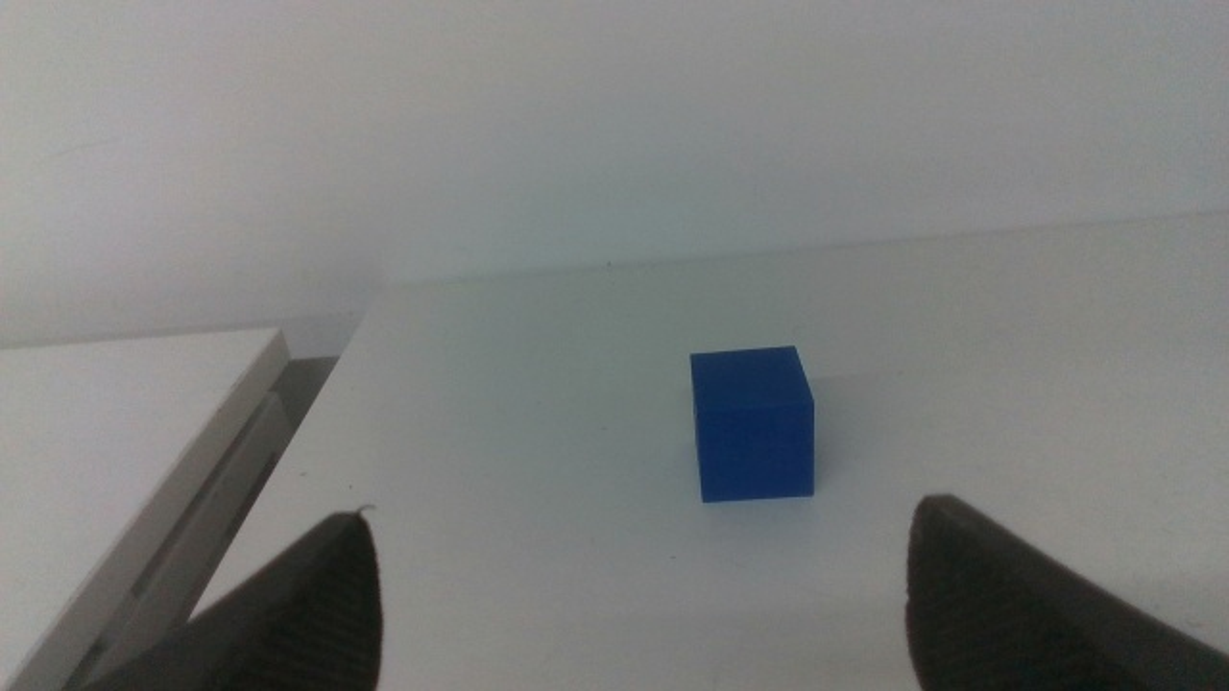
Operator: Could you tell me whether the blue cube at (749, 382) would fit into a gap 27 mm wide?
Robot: no
